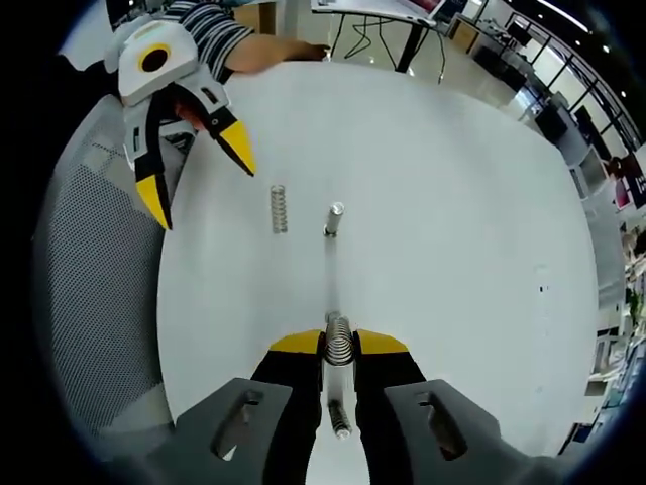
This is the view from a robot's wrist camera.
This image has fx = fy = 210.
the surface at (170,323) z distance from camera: 0.177 m
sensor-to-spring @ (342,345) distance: 0.108 m
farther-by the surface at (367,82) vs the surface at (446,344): 0.129 m
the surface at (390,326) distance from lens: 0.202 m
